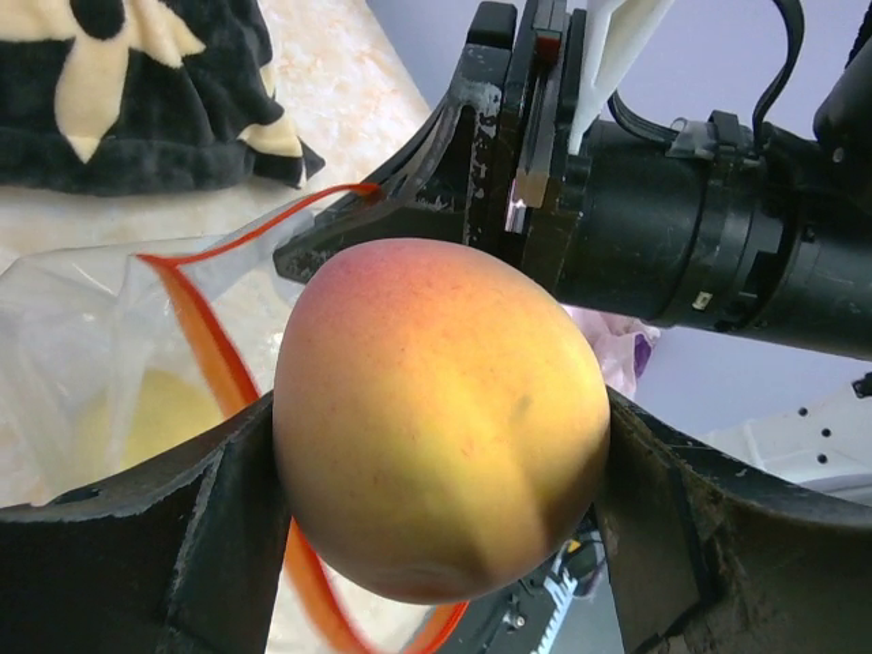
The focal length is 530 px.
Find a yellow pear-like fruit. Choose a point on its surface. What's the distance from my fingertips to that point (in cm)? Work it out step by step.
Where the fingertips would meet: pixel (446, 396), depth ≈ 14.9 cm
Yellow pear-like fruit: pixel (440, 412), depth ≈ 9.3 cm
Forward = object depth − fingertip depth = 9.3 − 14.9 = -5.6 cm
Right of the fingertips ≈ -0.1 cm
Down from the fingertips ≈ -0.4 cm
Straight-line distance = √(forward² + right² + down²) = √((-5.6)² + (-0.1)² + (-0.4)²) = 5.6 cm
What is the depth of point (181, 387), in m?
0.367
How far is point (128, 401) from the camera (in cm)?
34.3
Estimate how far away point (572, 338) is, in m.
0.111
